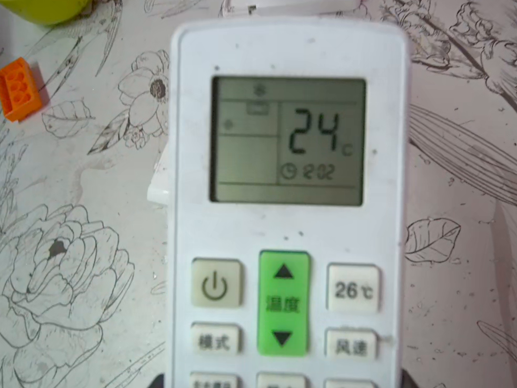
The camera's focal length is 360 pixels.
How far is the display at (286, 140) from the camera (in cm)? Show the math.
Real span ≈ 3.4 cm
Endpoints: (212, 139), (363, 142)
Span in the image = √((363 − 212)² + (142 − 139)²) = 151 px
Distance from the camera = focal length × real span / span in the image = 360 × 3.4 / 151 = 8.1 cm
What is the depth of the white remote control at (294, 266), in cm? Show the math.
Real span ≈ 5.3 cm
Endpoints: (169, 264), (402, 269)
Span in the image = √((402 − 169)² + (269 − 264)²) = 233 px
Distance from the camera = focal length × real span / span in the image = 360 × 5.3 / 233 = 8.2 cm
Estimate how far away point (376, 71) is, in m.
0.08
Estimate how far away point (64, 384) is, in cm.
24.0
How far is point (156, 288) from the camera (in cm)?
25.5
